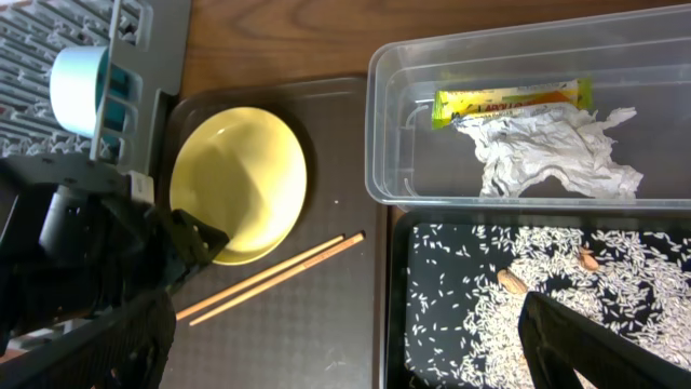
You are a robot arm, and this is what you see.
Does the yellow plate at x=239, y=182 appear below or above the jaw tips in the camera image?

above

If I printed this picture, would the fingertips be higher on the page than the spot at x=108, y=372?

yes

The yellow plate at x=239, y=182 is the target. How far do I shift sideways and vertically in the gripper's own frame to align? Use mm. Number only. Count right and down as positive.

[-127, 93]

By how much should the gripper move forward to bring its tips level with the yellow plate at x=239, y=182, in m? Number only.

0.319

